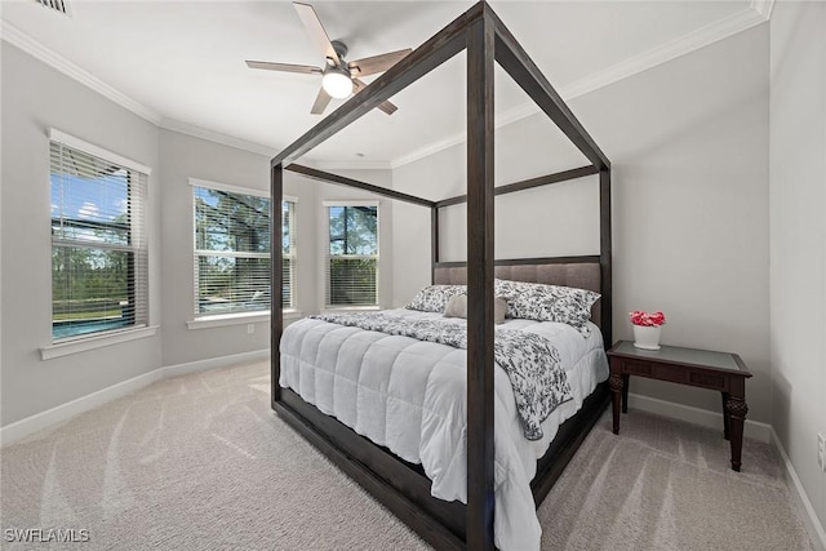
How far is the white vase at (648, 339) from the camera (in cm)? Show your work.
Endpoints: (633, 334), (660, 334)
Real size ≈ 19.3 cm
Size in the image = 660 − 633 = 27 px
Focal length ≈ 320 px
Distance = focal length × real size ÷ size in the image = 320 × 19.3 ÷ 27 = 228.7 cm
